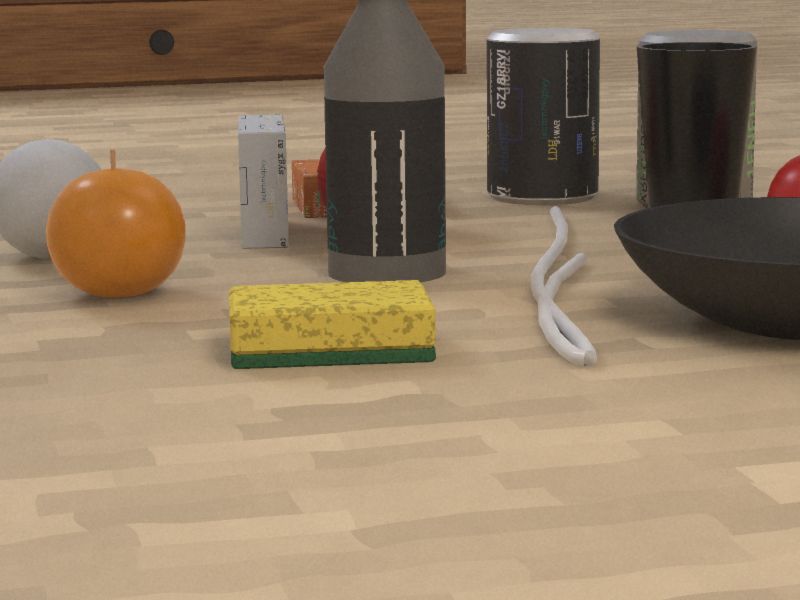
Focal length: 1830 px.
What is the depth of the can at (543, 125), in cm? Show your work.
Physical span ≈ 11.3 cm
Edges: (543, 28), (543, 204)
Span in pixels = 204 − 28 = 176 px
Depth = focal length × physical span / span in pixels = 1830 × 11.3 / 176 = 117.5 cm
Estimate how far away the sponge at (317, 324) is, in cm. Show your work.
Physical span ≈ 8.7 cm
Edges: (230, 327), (434, 321)
Span in pixels = √((434 − 230)² + (327 − 321)²) = 204 px
Depth = focal length × physical span / span in pixels = 1830 × 8.7 / 204 = 78.0 cm
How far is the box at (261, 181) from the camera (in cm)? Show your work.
Physical span ≈ 2.6 cm
Edges: (240, 182), (286, 180)
Span in pixels = √((286 − 240)² + (182 − 180)²) = 46 px
Depth = focal length × physical span / span in pixels = 1830 × 2.6 / 46 = 103.4 cm
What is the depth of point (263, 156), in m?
1.038
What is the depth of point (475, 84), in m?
2.010
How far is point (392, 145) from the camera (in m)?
0.928
